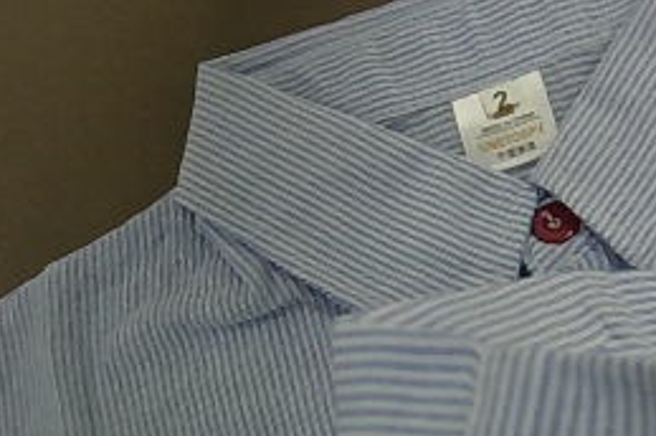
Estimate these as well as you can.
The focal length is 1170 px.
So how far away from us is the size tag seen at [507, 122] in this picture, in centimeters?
around 32.1 centimeters
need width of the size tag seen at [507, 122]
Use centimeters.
around 2.5 centimeters
